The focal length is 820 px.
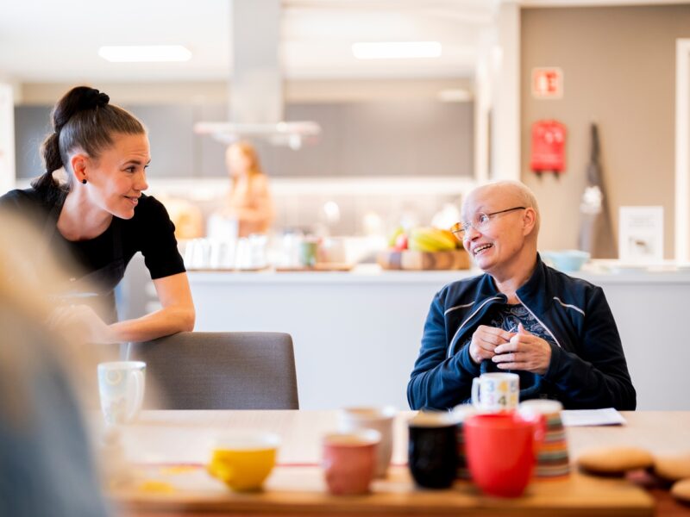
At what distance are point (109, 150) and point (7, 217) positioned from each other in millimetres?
285

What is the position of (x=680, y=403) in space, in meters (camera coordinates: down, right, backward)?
(0.59, 1.37, -3.33)

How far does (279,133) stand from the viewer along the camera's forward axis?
4648 mm

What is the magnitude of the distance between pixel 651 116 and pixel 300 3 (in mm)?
2182

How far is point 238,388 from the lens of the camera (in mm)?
1821

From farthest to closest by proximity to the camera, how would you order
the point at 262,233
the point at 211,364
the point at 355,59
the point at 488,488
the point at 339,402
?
the point at 355,59
the point at 262,233
the point at 339,402
the point at 211,364
the point at 488,488

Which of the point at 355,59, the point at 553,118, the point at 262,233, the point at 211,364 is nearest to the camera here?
the point at 211,364

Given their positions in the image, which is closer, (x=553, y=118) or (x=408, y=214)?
(x=553, y=118)

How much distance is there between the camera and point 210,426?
4.93ft

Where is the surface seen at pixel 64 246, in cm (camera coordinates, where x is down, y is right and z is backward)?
(-3, -70, -205)

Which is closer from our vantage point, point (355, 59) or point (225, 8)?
point (225, 8)

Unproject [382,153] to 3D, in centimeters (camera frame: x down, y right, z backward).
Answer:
(-93, 33, -722)

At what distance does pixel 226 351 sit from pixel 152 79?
21.4ft

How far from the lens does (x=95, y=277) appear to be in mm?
2131

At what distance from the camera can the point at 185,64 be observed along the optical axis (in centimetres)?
725

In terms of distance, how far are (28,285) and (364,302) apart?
2.79m

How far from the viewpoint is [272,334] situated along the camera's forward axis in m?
1.84

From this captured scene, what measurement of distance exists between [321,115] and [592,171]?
310 cm

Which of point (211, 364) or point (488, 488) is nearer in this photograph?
point (488, 488)

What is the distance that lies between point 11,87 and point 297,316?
5.41 meters

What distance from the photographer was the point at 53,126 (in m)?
2.03

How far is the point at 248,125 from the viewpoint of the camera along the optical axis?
4523 millimetres

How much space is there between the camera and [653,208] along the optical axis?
4.75m
